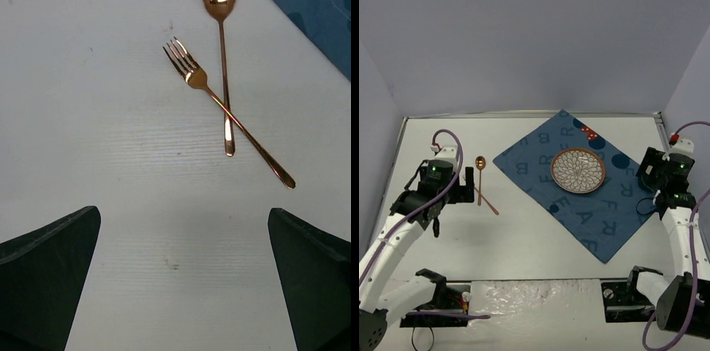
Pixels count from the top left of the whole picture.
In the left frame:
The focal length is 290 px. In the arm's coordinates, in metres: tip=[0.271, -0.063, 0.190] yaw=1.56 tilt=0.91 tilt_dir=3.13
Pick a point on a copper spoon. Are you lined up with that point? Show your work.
Copper spoon: at (223, 73)
Where the gripper would land if lowered straight down: (190, 198)
Offset right in the picture ≈ 0.036 m
Offset up in the picture ≈ 0.141 m
Picture right, in the arm's axes = (cos(yaw), sin(yaw)) = (cos(1.56), sin(1.56)) = (0.011, 1.000)
Picture up, in the arm's axes = (-sin(yaw), cos(yaw)) = (-1.000, 0.011)
Move = offset right * picture right + offset up * picture up = 0.036 * (0.011, 1.000) + 0.141 * (-1.000, 0.011) = (-0.141, 0.038) m
Goal = tip + move = (0.271, -0.063) + (-0.141, 0.038) = (0.130, -0.025) m
Length of the move = sqrt((-0.141)^2 + 0.038^2) = 0.146 m
Lined up (within 0.02 m)? 0.146 >= 0.02, so no
